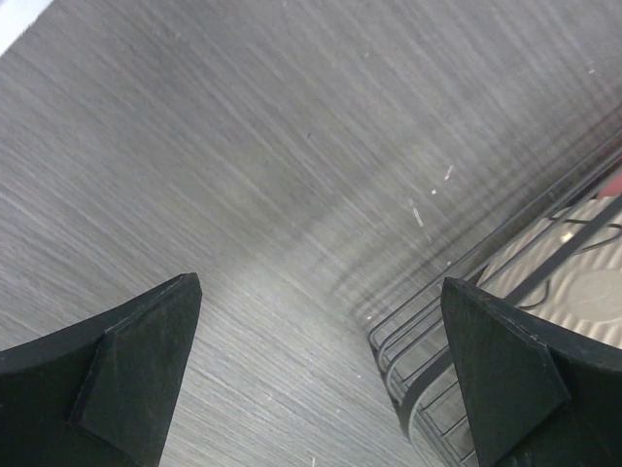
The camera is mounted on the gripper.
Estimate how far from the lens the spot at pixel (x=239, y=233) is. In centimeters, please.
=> approx. 27.3 cm
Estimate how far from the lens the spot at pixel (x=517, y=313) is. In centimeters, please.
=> approx. 10.5 cm
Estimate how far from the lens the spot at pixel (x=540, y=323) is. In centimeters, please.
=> approx. 9.8 cm
